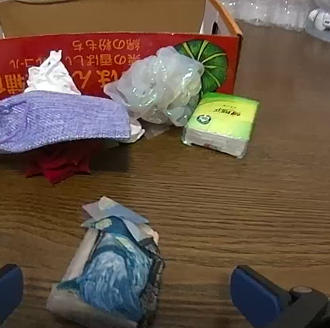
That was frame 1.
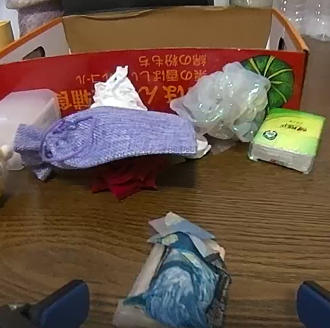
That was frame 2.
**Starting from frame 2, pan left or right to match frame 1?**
right

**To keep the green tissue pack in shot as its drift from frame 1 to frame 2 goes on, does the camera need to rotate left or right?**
right

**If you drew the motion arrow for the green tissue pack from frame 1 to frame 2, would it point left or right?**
right

